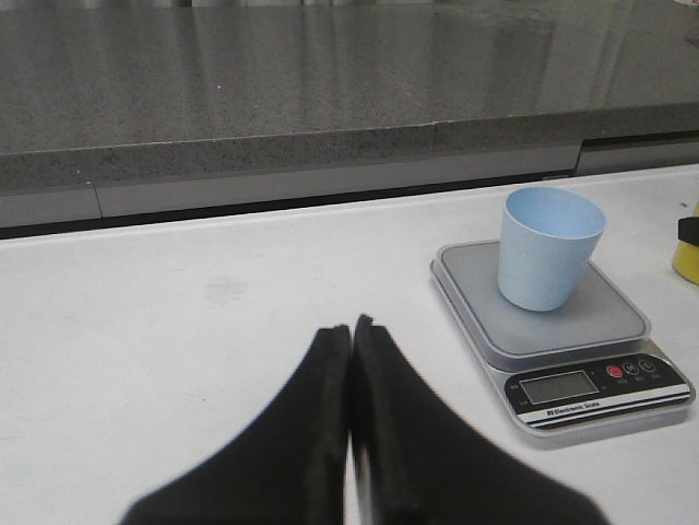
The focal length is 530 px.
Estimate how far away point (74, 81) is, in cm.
68.8
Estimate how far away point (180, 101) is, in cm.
64.1
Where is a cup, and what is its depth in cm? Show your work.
Position in the image: (552, 224)
Edges: (511, 302), (567, 190)
Size in the image = √((567 − 511)² + (302 − 190)²) = 125 px
Actual size ≈ 10.2 cm
Distance from the camera = focal length × actual size / size in the image = 530 × 10.2 / 125 = 43.2 cm
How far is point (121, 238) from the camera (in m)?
0.575
